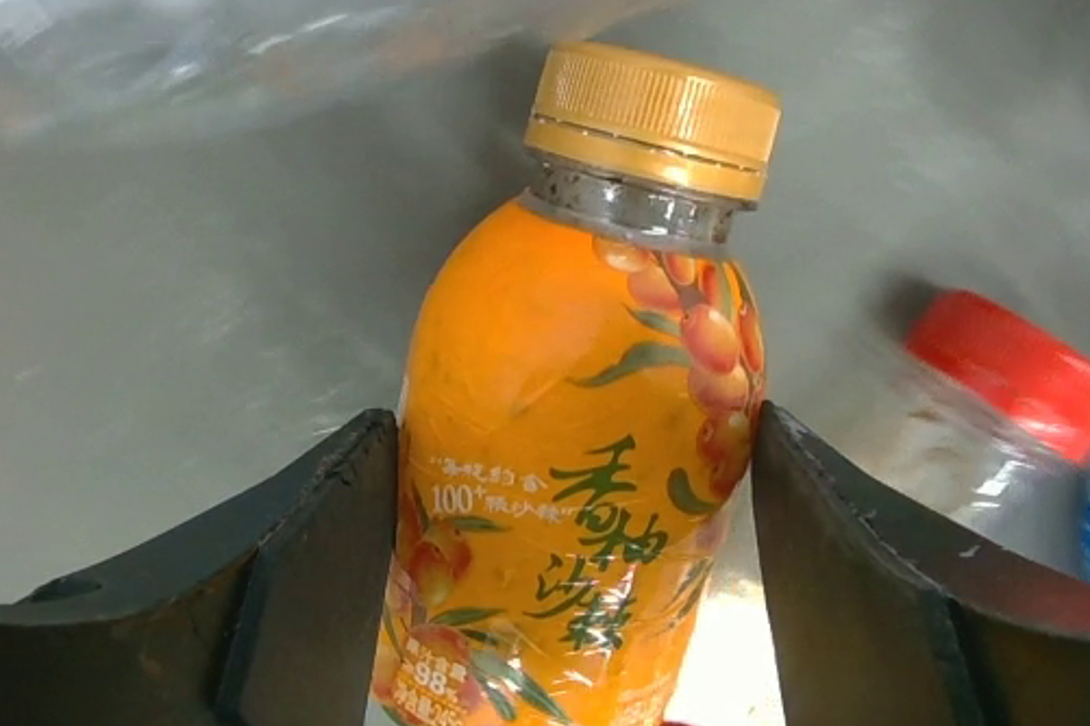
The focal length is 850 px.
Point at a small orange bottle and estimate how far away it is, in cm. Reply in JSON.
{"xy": [590, 361], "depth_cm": 12.0}
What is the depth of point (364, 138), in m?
0.17
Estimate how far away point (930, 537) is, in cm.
8.8
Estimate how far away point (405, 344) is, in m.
0.18
